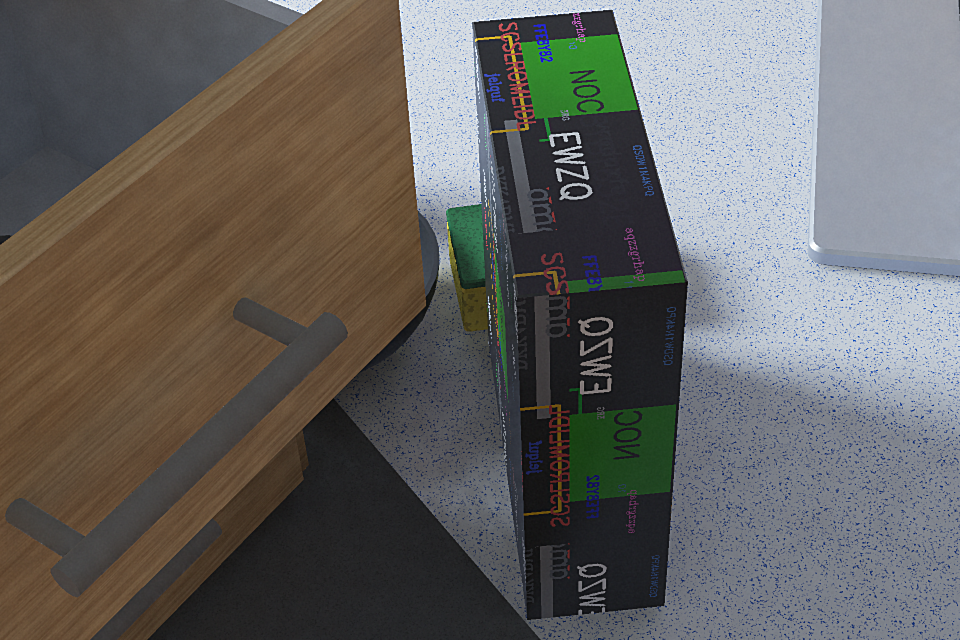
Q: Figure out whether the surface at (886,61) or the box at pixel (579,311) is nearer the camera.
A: The box at pixel (579,311) is in front.
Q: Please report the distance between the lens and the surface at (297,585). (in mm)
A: 729 mm, roughly.
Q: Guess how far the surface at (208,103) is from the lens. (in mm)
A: Maybe 458 mm.
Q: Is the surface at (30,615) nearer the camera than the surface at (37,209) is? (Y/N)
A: Y.
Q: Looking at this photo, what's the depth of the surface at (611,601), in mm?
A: About 708 mm.
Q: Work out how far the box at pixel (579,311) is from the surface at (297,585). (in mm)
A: Straight line: 231 mm.
